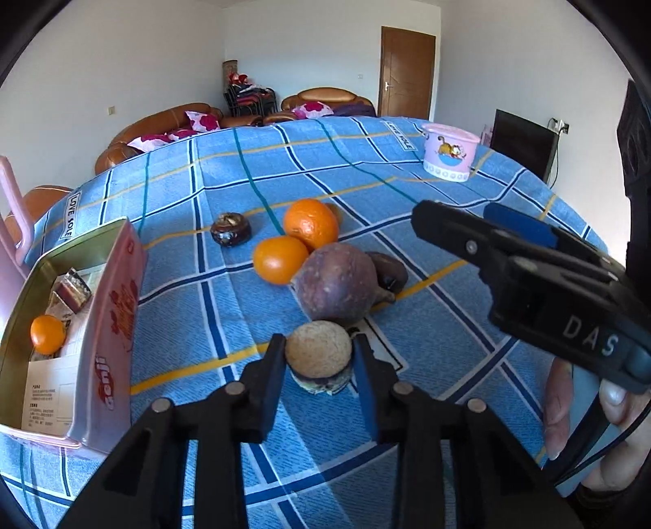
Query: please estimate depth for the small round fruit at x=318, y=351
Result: approx. 111 millimetres
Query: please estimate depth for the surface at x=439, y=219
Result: approx. 98 millimetres
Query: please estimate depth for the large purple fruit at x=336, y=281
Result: approx. 126 millimetres
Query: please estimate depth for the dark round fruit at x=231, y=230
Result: approx. 206 millimetres
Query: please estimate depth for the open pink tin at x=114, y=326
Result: approx. 122 millimetres
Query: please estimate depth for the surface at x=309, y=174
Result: approx. 325 millimetres
